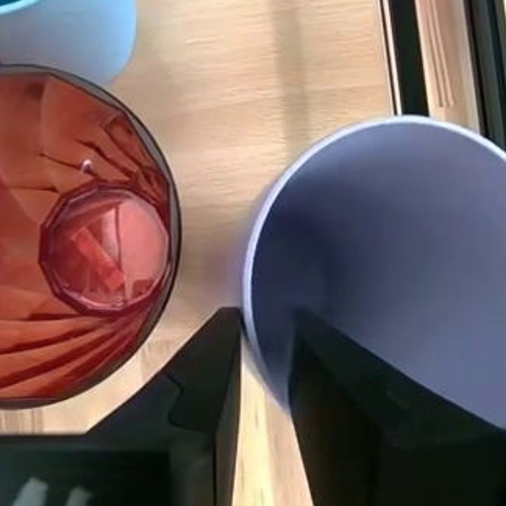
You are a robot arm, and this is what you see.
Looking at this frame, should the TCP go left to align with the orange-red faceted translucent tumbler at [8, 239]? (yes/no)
yes
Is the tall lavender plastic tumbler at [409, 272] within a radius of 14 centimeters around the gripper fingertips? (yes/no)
yes
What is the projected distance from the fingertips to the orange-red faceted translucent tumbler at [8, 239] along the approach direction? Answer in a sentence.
Ignoring sideways offset, the orange-red faceted translucent tumbler at [8, 239] is ahead of the fingertips along the gripper's pointing direction by 0.096 meters.
